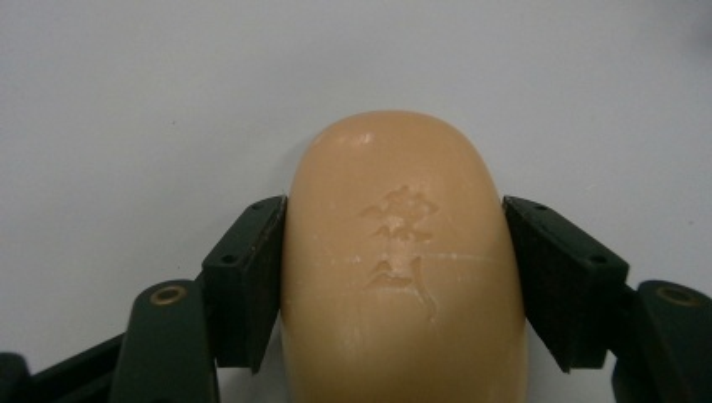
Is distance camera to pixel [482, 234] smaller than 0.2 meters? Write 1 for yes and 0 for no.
1

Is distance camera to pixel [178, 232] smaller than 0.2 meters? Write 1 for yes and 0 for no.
1

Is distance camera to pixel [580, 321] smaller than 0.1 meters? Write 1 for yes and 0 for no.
1

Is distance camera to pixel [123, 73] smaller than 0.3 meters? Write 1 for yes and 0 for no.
1

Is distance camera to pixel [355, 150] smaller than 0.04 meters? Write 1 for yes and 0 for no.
0

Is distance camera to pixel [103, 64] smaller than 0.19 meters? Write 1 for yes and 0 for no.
1

